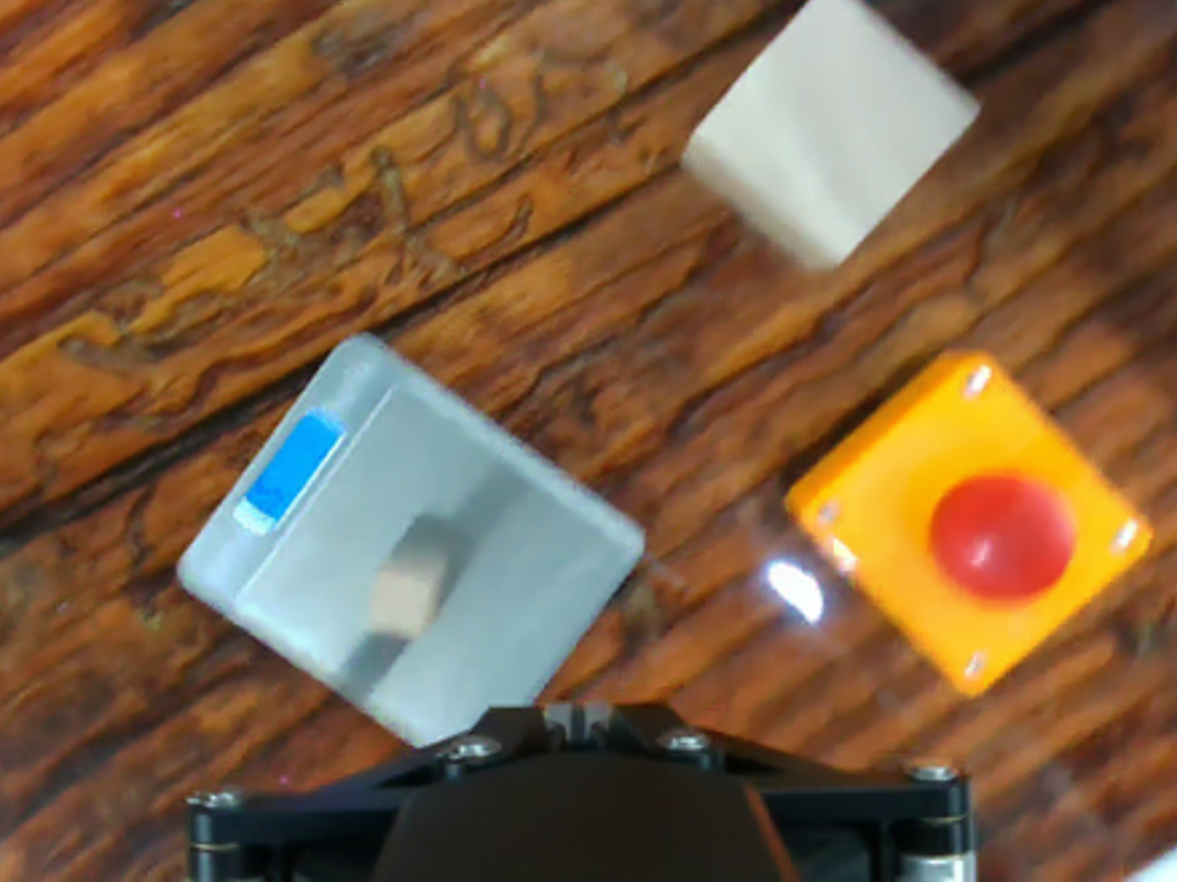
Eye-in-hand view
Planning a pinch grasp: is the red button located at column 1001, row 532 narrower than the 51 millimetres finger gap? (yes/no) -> yes
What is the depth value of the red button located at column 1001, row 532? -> 33.6 centimetres
